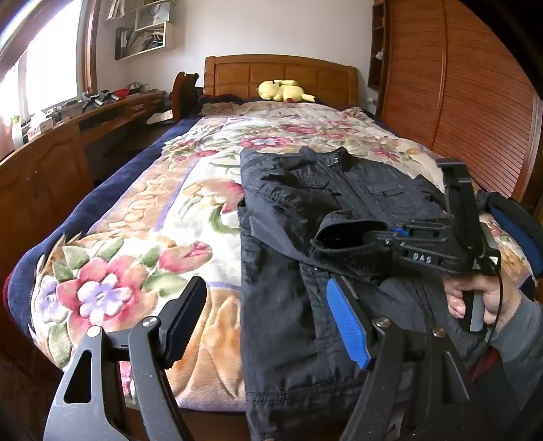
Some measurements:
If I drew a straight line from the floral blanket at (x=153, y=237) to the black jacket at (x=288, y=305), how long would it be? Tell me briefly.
Somewhere around 0.249 m.

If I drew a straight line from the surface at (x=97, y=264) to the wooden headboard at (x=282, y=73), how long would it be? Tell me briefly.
Somewhere around 1.878 m.

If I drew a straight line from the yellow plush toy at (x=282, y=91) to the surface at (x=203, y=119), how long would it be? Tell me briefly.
Somewhere around 0.762 m.

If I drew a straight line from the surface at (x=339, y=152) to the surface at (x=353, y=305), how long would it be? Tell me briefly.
Somewhere around 0.582 m.

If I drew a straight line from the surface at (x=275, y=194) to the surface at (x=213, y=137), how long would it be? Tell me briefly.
Somewhere around 0.613 m.

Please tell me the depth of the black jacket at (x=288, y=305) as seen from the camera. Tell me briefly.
Looks like 0.206 m.

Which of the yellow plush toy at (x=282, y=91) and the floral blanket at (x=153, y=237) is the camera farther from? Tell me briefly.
The yellow plush toy is deeper.

